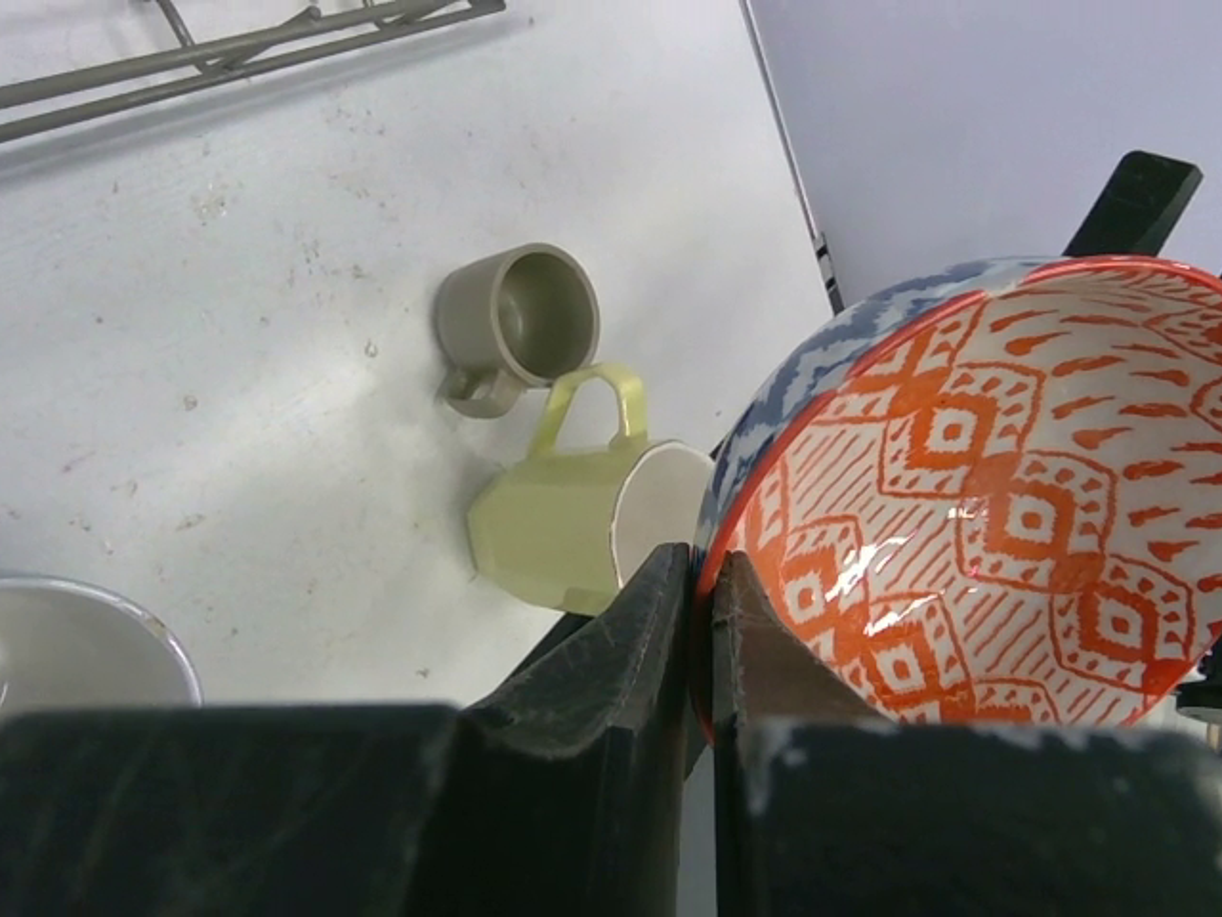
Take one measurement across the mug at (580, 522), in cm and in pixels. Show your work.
Physical size ≈ 10.1 cm
Opposite edges: (529, 600), (646, 424)
Size in the image = √((646 - 529)² + (600 - 424)²) = 211 px
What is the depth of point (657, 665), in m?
0.092
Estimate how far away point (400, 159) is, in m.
0.378
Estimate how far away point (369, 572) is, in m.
0.366
